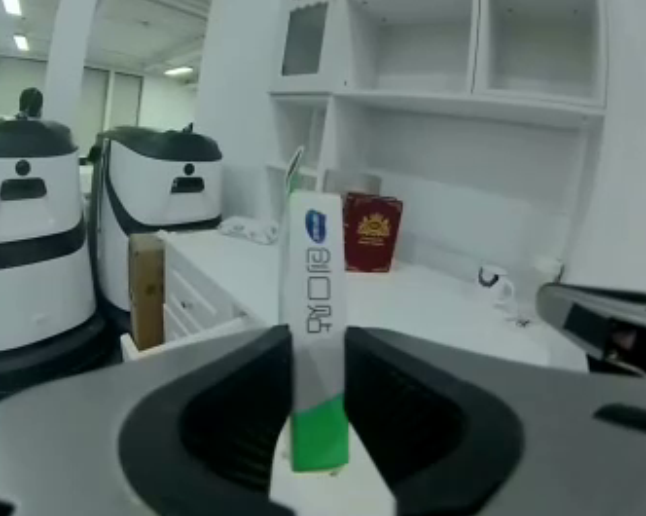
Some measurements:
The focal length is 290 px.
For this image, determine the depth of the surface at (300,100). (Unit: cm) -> roughly 91.7 cm
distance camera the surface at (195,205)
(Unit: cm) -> roughly 134.7 cm
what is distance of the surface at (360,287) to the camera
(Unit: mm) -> roughly 805 mm
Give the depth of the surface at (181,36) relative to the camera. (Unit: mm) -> roughly 3264 mm
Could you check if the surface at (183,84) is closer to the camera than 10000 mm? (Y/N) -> Y
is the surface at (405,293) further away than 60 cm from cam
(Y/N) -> Y
